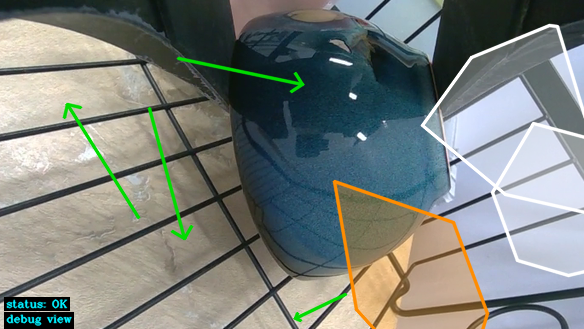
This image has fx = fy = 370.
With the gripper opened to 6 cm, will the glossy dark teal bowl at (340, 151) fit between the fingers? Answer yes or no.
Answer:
No
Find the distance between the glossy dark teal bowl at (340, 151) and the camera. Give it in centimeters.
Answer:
Approx. 11.5 cm
